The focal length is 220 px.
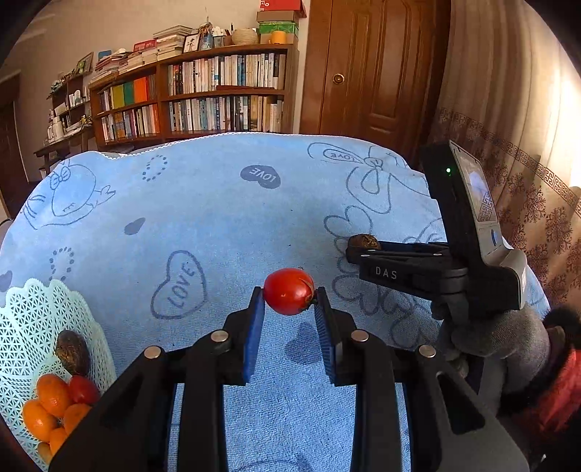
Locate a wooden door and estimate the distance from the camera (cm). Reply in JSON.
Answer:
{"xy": [367, 72], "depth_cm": 102.5}

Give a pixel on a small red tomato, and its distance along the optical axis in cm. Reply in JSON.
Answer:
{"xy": [288, 290], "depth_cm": 11.3}

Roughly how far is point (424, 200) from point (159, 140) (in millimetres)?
1591

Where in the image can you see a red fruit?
(83, 389)

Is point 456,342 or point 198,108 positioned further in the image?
point 198,108

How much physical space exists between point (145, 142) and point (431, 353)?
183.5cm

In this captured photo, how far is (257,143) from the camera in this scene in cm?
44.3

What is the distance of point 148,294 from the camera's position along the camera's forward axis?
18.1 centimetres

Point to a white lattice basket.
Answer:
[31, 320]

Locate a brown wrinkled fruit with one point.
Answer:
(73, 351)

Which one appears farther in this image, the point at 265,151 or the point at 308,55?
the point at 308,55

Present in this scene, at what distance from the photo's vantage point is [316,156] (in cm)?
45.5

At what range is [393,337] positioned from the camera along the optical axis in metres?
0.175

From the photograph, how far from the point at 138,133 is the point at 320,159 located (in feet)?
5.146

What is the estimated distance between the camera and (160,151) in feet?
1.260

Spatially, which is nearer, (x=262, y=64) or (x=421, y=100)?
(x=262, y=64)

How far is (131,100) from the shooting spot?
1114 millimetres

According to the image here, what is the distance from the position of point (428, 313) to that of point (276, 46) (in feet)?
4.023

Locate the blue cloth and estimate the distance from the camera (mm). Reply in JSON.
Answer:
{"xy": [217, 218], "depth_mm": 273}

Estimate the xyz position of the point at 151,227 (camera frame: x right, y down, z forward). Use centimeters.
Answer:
(-17.8, -1.2, 24.8)

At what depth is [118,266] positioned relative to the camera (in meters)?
0.196

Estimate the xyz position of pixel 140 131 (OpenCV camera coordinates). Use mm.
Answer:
(-1105, -774, 1251)

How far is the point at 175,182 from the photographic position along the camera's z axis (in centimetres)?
33.0
